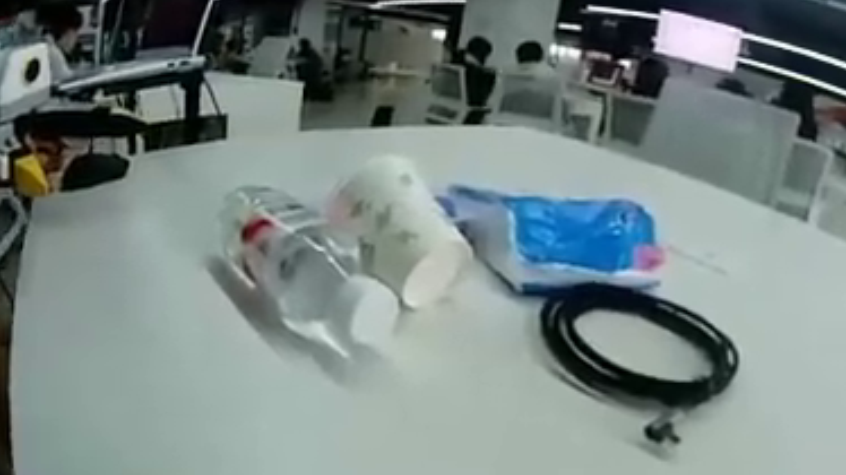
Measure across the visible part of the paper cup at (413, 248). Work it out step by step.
Actual span ≈ 9.7 cm
Endpoints: (353, 174), (447, 290)
Span in the image = sqrt((447 - 353)^2 + (290 - 174)^2) = 149 px
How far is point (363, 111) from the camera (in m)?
4.787
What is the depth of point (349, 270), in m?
0.249
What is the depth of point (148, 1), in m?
0.694
